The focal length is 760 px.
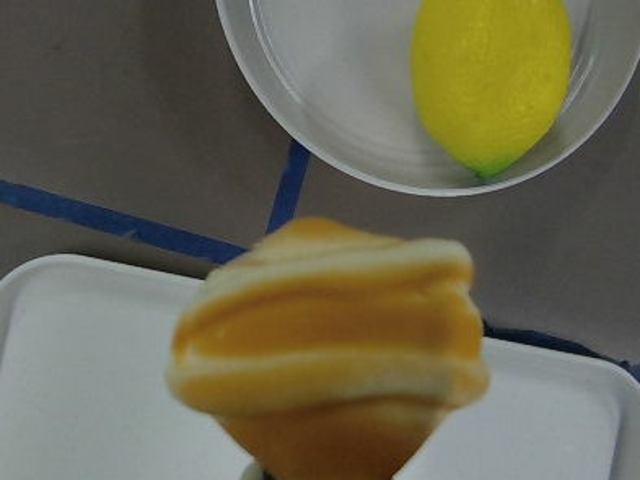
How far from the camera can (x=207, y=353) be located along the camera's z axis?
123 millimetres

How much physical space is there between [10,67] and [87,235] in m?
0.078

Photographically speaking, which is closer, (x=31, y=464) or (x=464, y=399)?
(x=464, y=399)

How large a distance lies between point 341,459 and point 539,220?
26.3 centimetres

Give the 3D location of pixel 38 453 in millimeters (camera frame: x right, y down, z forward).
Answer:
(-119, 90, 316)

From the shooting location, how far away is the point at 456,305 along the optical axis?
131 millimetres

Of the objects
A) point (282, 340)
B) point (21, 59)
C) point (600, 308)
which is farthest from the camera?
point (600, 308)

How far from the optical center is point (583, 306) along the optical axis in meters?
0.369

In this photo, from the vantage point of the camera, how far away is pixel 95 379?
12.61 inches

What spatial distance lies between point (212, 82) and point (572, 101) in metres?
0.160

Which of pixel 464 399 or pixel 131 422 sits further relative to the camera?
pixel 131 422

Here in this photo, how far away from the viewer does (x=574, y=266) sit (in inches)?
14.45

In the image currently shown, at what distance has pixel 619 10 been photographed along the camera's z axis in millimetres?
344

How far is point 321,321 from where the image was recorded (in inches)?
4.85

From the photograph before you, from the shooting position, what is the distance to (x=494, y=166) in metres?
0.317

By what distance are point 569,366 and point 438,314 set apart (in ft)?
0.844

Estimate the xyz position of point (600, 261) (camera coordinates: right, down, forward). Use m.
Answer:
(0.132, 0.010, 0.370)

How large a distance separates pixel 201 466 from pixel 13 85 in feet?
0.599

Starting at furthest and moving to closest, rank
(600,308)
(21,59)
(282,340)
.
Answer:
(600,308) → (21,59) → (282,340)

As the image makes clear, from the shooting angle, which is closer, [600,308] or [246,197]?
[246,197]

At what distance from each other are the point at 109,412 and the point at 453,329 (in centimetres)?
23.1

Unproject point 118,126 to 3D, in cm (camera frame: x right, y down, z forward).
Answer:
(-8.7, -4.9, 32.1)

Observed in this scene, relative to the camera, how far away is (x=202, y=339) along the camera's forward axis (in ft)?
0.410
